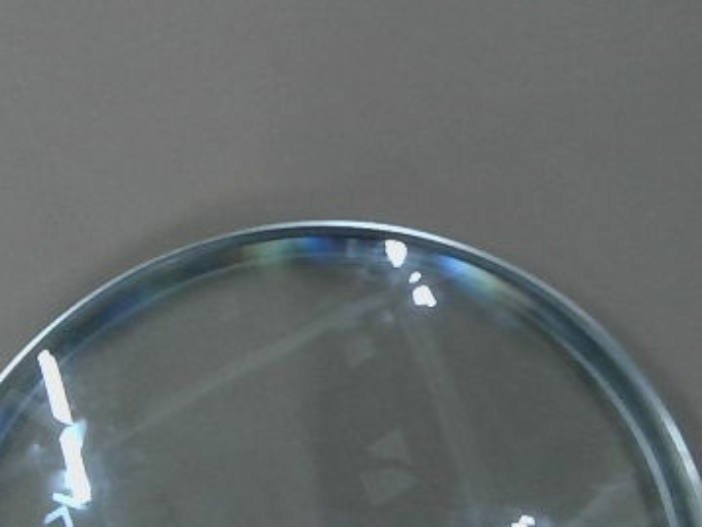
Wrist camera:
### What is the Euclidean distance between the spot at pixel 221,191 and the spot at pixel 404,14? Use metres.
~0.058 m

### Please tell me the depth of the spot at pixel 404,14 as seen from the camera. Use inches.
~8.1 in

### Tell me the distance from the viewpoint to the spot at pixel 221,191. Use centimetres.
~20.5 cm

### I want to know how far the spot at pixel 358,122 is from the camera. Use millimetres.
~206 mm

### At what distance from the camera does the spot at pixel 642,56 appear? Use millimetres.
~209 mm

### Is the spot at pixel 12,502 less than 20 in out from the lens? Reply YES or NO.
YES

